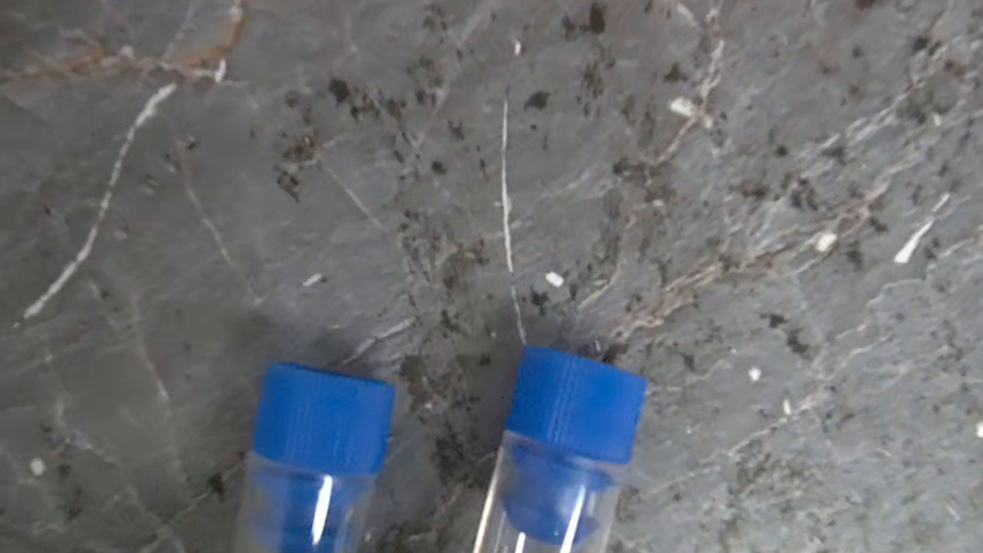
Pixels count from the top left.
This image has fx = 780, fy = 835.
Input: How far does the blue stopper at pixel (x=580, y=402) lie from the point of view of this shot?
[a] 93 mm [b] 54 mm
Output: a
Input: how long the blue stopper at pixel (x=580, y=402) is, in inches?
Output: 0.6 in
